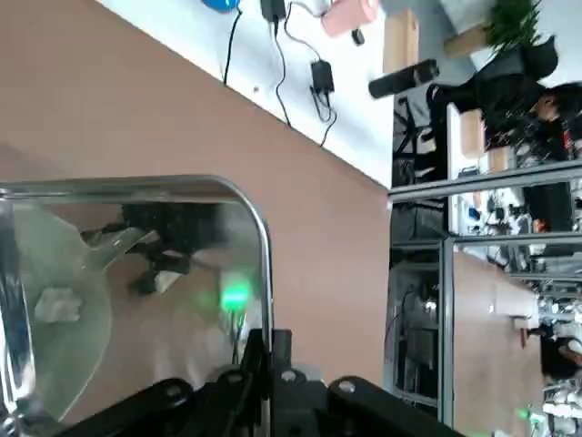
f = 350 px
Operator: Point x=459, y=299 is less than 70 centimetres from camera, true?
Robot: no
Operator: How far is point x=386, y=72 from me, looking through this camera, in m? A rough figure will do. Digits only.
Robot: 1.25
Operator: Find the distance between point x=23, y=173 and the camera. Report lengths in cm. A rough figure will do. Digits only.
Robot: 45
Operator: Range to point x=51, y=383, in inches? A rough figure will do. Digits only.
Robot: 9
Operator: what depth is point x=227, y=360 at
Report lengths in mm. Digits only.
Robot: 184
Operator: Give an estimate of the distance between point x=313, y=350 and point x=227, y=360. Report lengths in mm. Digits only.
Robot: 695
